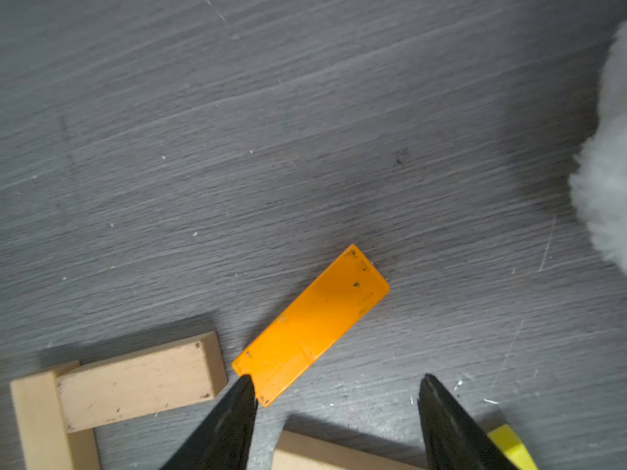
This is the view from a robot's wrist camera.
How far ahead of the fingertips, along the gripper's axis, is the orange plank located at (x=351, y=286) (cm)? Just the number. 4.6
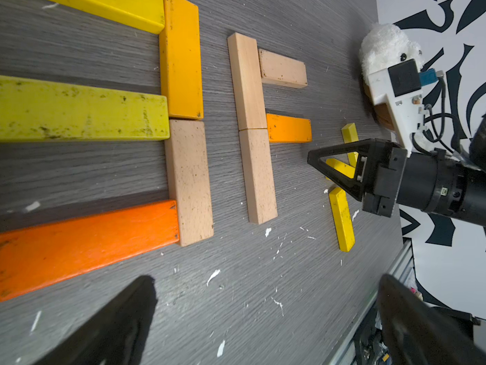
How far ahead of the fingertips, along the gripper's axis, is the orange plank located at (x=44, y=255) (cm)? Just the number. 2.3
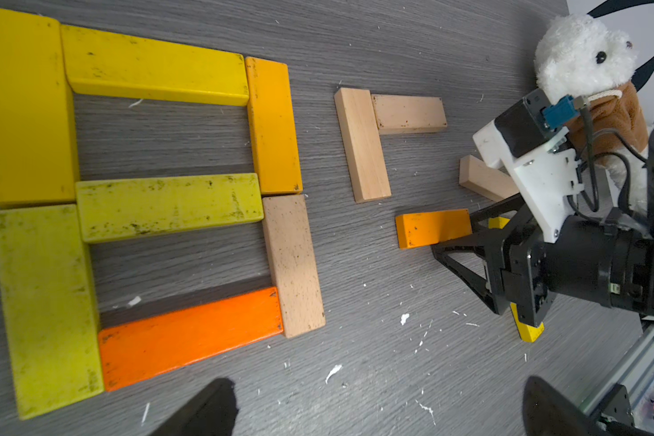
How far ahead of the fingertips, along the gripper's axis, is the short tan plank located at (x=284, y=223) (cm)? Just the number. 12.2
